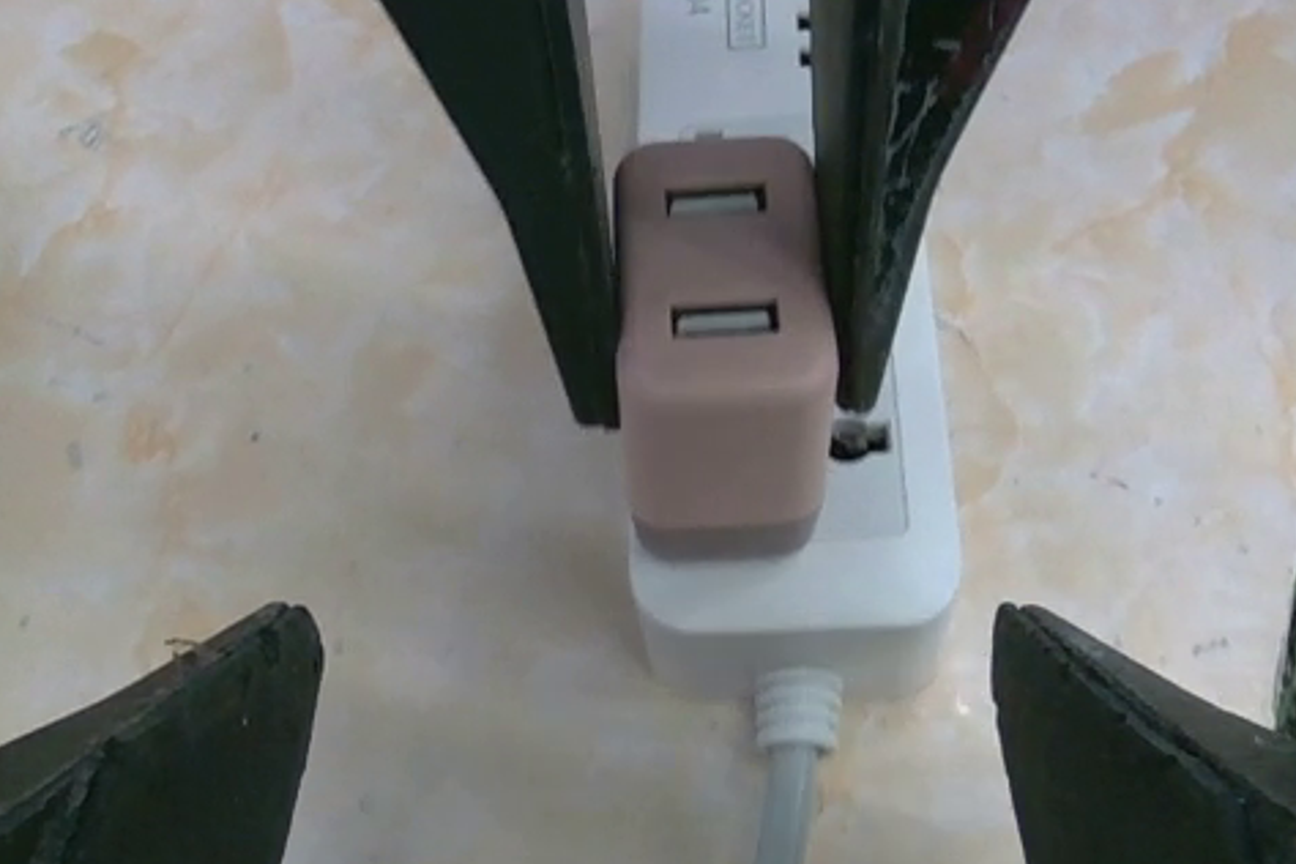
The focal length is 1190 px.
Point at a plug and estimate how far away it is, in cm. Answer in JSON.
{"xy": [723, 354], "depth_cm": 13.5}
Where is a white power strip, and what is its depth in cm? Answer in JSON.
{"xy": [838, 608], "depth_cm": 16.7}
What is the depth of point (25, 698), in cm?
20.7
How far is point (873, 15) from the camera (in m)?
0.106
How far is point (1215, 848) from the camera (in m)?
0.090
